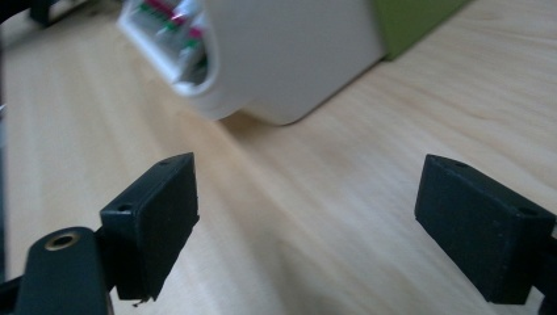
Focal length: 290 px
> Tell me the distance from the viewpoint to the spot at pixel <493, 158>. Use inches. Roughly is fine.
6
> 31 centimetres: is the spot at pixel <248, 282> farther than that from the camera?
No.
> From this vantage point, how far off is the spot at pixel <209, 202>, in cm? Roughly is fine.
16
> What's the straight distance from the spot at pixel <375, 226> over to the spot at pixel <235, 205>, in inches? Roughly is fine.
3
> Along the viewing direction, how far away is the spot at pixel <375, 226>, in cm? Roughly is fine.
13
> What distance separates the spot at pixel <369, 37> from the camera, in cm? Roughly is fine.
17
